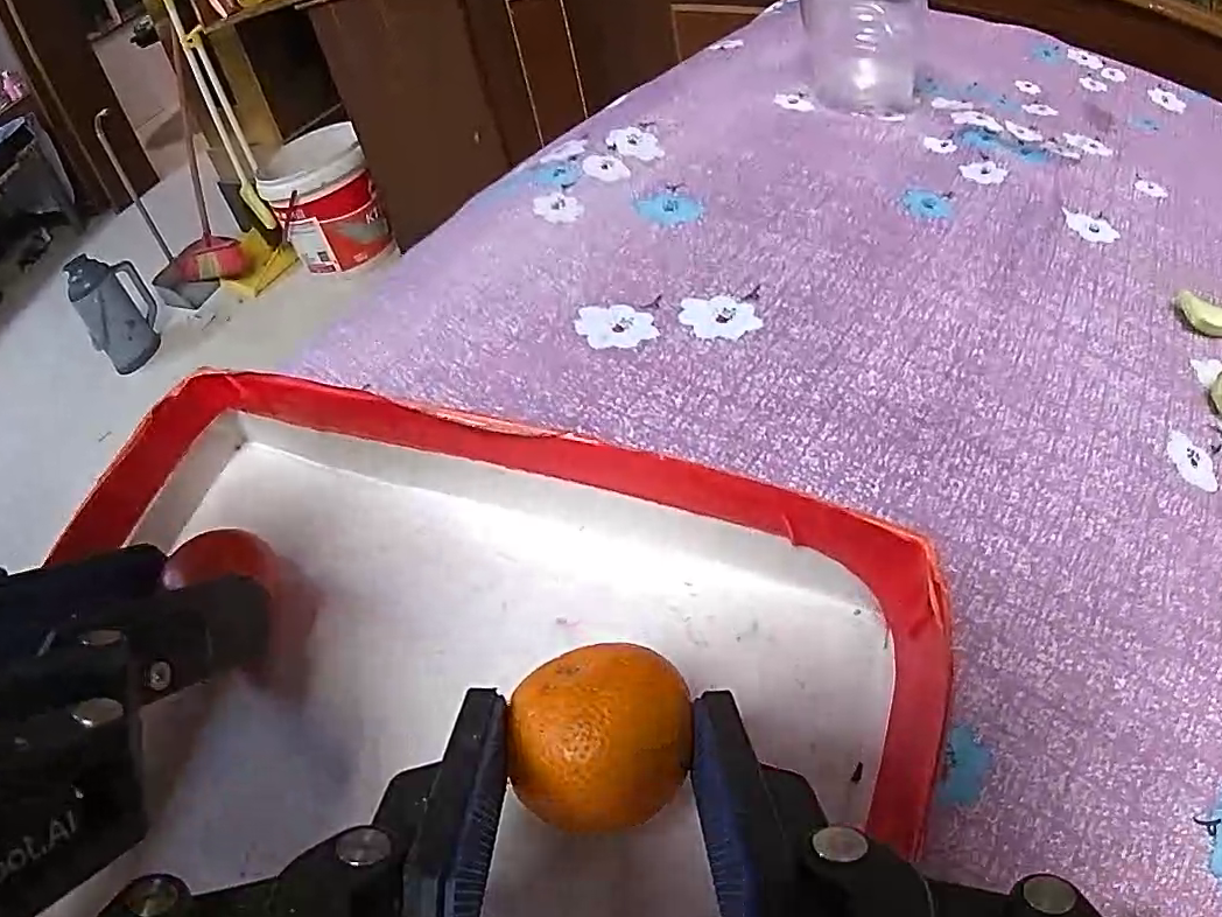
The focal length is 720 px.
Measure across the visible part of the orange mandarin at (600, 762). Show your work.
True size ≈ 3.2 cm
Opposite edges: (600, 643), (600, 833)
Apparent size = 833 - 643 = 190 px
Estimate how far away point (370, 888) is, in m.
0.072
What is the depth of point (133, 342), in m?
1.659
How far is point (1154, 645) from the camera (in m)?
0.133
